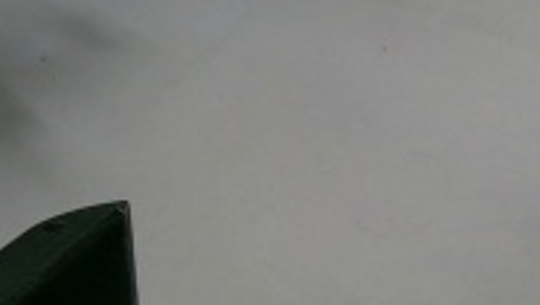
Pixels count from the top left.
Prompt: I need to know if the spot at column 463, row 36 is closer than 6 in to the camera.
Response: no

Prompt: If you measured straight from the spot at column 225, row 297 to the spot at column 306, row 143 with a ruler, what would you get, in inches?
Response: 2.9

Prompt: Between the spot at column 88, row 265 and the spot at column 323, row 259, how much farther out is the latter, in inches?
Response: 5.6

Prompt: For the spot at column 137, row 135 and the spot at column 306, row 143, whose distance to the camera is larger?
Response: spot at column 137, row 135

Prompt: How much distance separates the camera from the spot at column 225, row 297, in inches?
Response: 9.3

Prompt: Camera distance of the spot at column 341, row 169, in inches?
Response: 10.0

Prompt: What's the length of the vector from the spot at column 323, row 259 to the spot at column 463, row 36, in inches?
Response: 4.8

